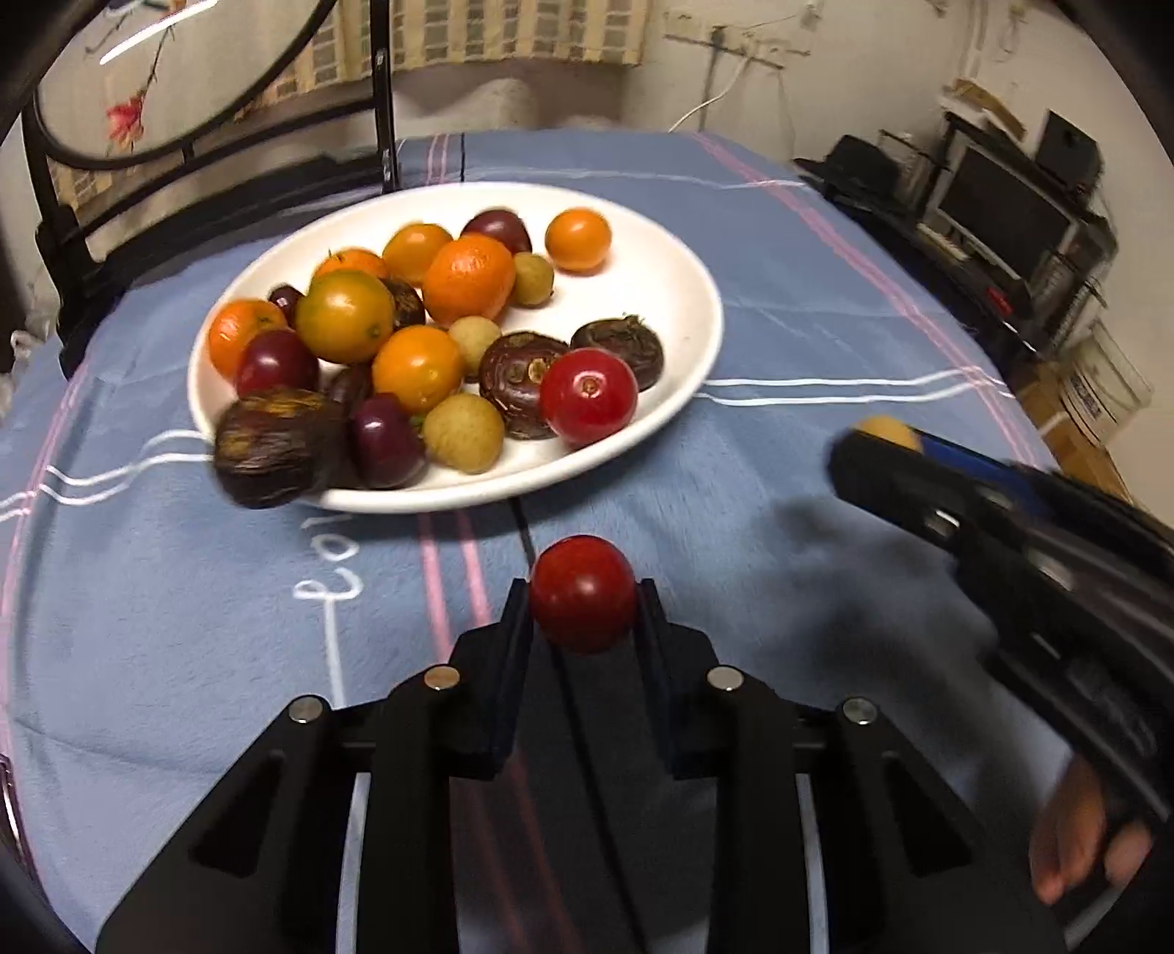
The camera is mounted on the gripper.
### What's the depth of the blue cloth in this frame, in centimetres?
24.9 centimetres

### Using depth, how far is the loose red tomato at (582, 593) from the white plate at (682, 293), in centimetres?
16.5 centimetres

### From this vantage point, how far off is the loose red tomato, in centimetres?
10.4 centimetres

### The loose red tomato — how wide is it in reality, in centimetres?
2.6 centimetres

